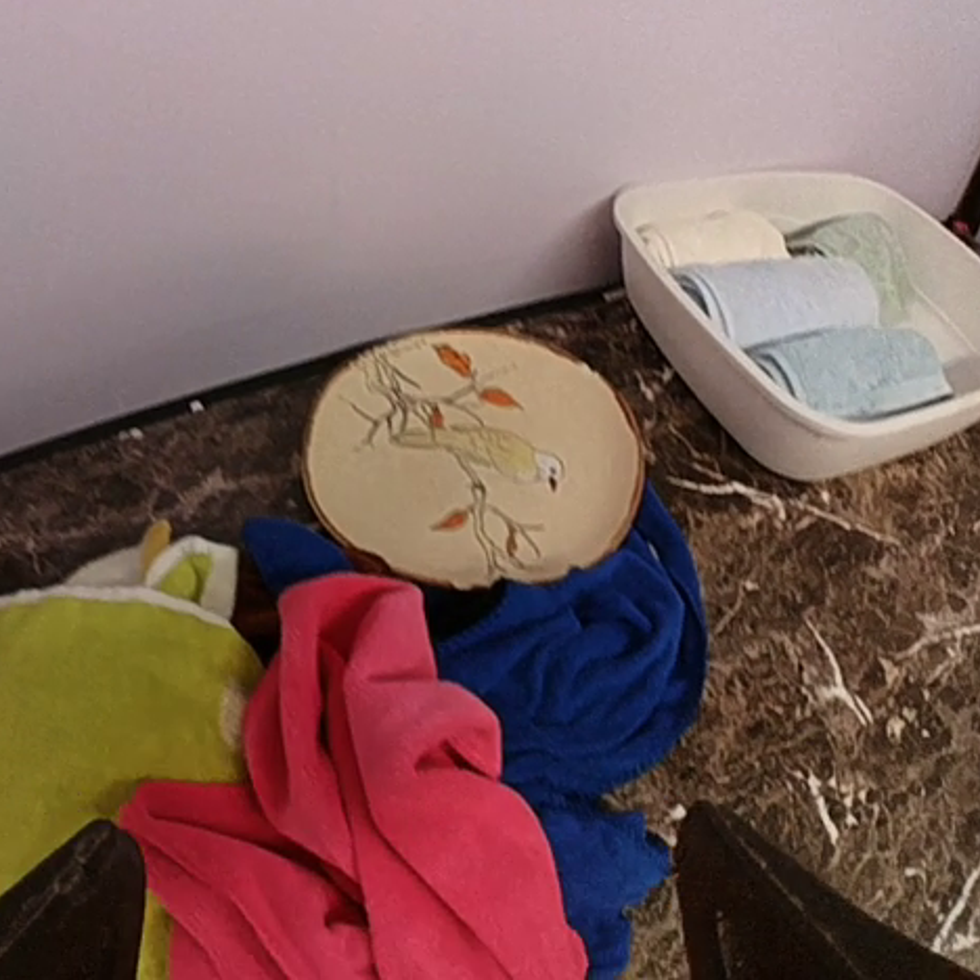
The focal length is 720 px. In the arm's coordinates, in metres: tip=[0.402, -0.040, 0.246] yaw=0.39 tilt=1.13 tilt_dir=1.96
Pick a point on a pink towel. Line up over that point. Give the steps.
Pink towel: pixel (373, 853)
Where the gripper would land: (412, 936)
Error right in the image: about -0.011 m
Error up in the image: about 0.027 m
Image right, in the arm's axes = (cos(yaw), sin(yaw)) = (cos(0.39), sin(0.39)) = (0.925, 0.380)
Image up, in the arm's axes = (-sin(yaw), cos(yaw)) = (-0.380, 0.925)
Move = error right * image right + error up * image up = -0.011 * (0.925, 0.380) + 0.027 * (-0.380, 0.925) = (-0.020, 0.021) m
Goal = tip + move = (0.402, -0.040) + (-0.020, 0.021) = (0.382, -0.019) m
Distance to move = sqrt((-0.020)^2 + 0.021^2) = 0.029 m
Already lined up (within 0.02 m)? 0.029 >= 0.02, so no
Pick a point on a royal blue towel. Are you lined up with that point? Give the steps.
Royal blue towel: pixel (587, 664)
Where the gripper would land: (412, 936)
Error right in the image: about 0.088 m
Error up in the image: about 0.129 m
Image right, in the arm's axes = (cos(yaw), sin(yaw)) = (cos(0.39), sin(0.39)) = (0.925, 0.380)
Image up, in the arm's axes = (-sin(yaw), cos(yaw)) = (-0.380, 0.925)
Move = error right * image right + error up * image up = 0.088 * (0.925, 0.380) + 0.129 * (-0.380, 0.925) = (0.032, 0.153) m
Goal = tip + move = (0.402, -0.040) + (0.032, 0.153) = (0.434, 0.113) m
Distance to move = sqrt(0.032^2 + 0.153^2) = 0.156 m
Lined up (within 0.02 m)? 0.156 >= 0.02, so no
